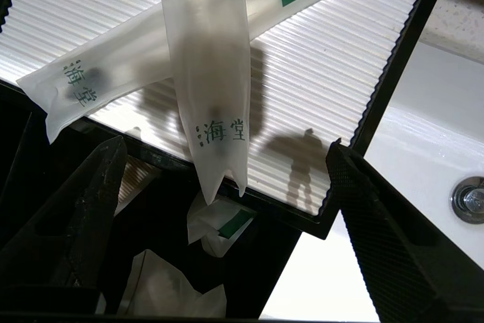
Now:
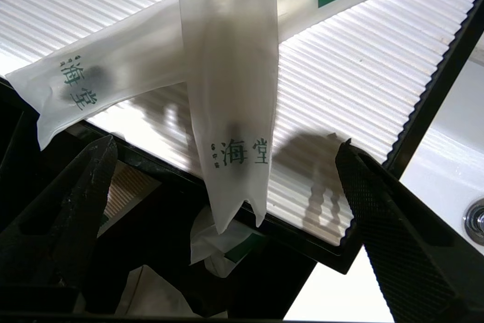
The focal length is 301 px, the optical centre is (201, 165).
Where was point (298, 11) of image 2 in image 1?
[266, 11]
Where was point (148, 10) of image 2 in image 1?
[136, 18]
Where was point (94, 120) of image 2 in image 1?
[95, 116]
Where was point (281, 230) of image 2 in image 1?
[265, 203]
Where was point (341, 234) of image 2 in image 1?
[319, 204]
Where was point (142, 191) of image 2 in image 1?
[141, 182]
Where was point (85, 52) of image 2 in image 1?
[84, 57]
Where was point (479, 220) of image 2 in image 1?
[465, 199]
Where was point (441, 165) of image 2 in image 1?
[424, 148]
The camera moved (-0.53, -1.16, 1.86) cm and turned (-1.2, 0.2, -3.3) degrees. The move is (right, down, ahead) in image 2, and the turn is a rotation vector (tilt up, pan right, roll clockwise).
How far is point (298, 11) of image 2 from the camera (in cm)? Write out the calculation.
In image 1: (266, 11)
Lens distortion: small
Corrected for the turn = (266, 11) rotated by (1.2, -0.2, 3.3) degrees = (275, 7)
Disparity in x = 275 − 298 = -23 px
Pixels from centre = 275 − 201 = 74 px
Depth = (focal length × move right − pixels from centre × move ahead) ÷ disparity = (301 × (-0.53) − 74 × 1.86) ÷ (-23) = (-159.53 − 137.64) ÷ (-23) = -297.17 ÷ (-23) = 12.9 cm
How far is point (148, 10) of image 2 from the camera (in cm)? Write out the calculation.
In image 1: (136, 18)
Lens distortion: small
Corrected for the turn = (136, 18) rotated by (1.2, -0.2, 3.3) degrees = (143, 6)
Disparity in x = 143 − 148 = -5 px, too small to triangulate
Estimated depth ≈ 13.2 cm
